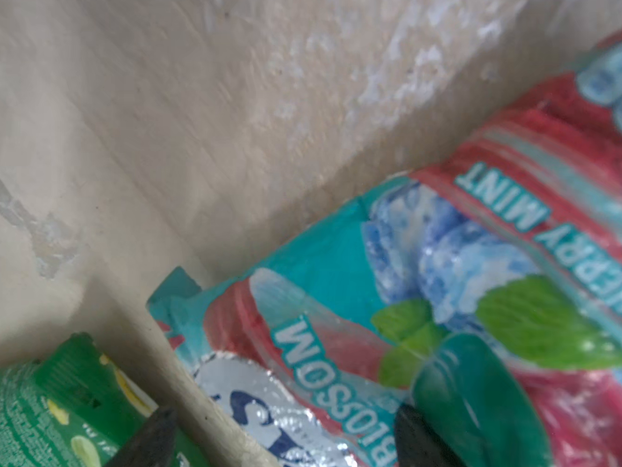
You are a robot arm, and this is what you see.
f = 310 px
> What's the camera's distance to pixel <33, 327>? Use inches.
5.4 in
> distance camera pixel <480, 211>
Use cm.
6.5 cm
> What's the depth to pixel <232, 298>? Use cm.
8.5 cm
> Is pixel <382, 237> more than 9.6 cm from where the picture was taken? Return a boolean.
false
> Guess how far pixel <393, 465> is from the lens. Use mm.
88 mm
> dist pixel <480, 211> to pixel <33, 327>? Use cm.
18.7 cm
